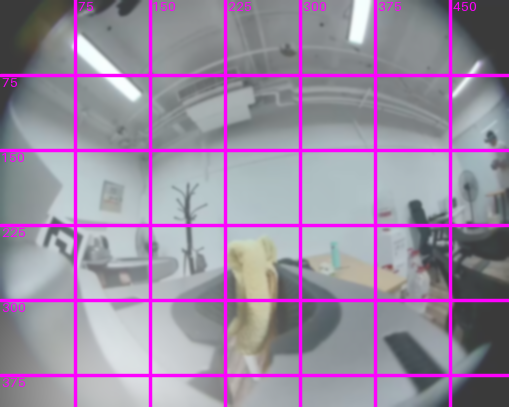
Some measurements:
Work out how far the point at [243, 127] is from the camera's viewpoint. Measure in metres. 2.08 metres.
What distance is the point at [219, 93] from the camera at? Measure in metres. 1.38 metres.
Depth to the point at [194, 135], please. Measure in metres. 2.25 metres.
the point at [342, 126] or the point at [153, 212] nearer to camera The point at [342, 126].
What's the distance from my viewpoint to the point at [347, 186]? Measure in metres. 1.51 metres.
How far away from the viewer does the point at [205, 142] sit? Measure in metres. 2.11 metres.
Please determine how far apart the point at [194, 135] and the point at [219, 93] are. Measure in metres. 1.18 metres.
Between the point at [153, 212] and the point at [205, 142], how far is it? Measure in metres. 1.81 metres.
